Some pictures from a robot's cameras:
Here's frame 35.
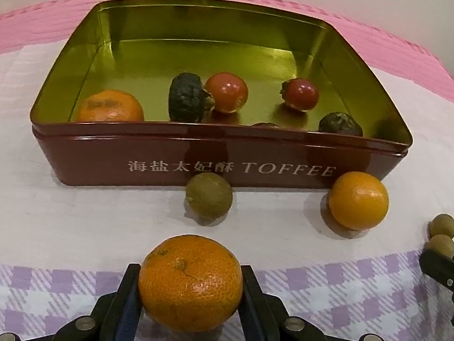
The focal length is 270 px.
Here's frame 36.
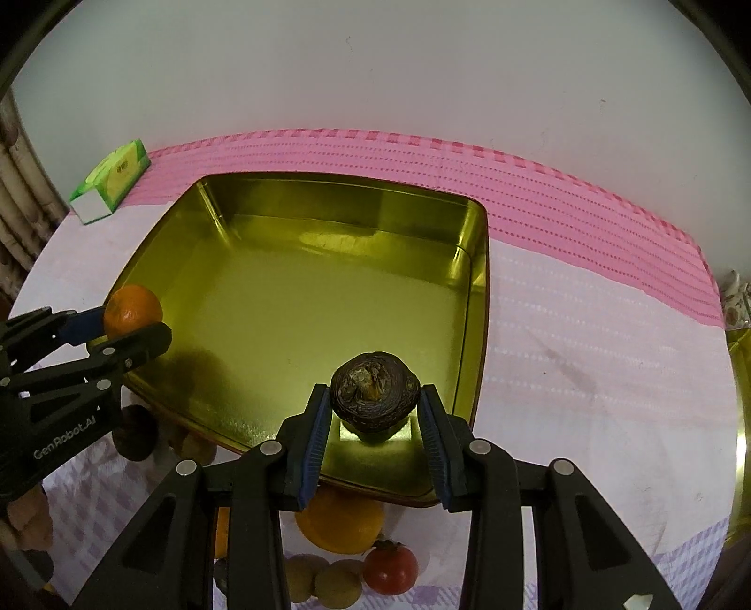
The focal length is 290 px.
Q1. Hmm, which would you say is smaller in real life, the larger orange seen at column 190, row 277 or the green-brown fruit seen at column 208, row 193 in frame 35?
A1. green-brown fruit

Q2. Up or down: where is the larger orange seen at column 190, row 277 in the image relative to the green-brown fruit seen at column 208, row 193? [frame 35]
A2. down

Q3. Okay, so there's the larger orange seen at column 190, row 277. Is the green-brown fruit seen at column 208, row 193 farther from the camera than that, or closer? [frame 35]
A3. farther

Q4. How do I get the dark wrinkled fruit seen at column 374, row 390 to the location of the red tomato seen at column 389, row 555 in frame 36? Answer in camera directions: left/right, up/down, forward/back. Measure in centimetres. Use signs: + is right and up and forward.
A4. (0.7, -8.1, -0.8)

